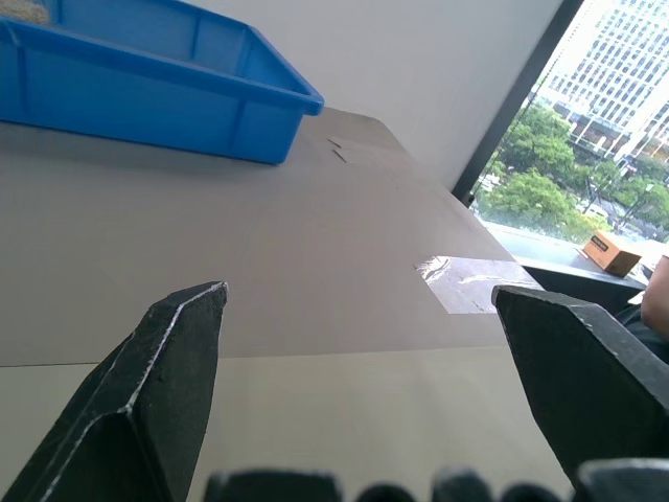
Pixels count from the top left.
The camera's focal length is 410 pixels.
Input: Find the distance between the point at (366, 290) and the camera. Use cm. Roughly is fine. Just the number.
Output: 26
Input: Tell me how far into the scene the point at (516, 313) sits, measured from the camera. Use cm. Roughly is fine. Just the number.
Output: 9
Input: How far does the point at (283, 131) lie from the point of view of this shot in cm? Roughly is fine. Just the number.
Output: 35
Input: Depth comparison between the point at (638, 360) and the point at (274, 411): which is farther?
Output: point at (274, 411)
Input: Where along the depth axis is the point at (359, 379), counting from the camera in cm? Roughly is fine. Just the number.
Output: 19
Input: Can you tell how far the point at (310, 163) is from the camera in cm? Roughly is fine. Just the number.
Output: 42
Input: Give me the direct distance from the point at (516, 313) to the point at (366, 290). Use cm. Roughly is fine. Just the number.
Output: 17
